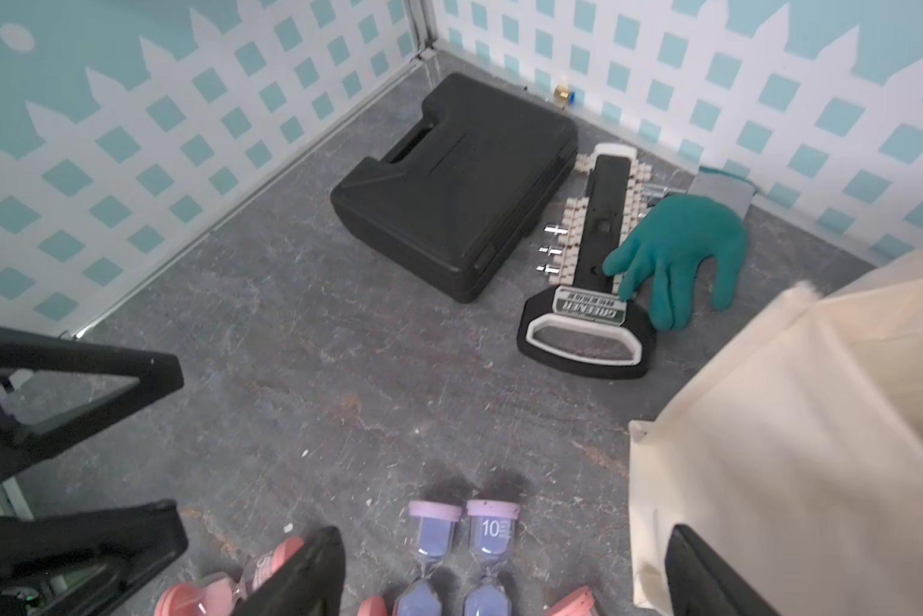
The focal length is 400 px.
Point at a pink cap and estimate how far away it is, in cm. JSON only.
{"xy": [494, 509], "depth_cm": 30.6}
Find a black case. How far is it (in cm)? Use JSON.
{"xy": [442, 205], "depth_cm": 41.3}
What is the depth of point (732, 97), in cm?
44.7
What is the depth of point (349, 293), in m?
0.454
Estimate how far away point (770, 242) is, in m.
0.443
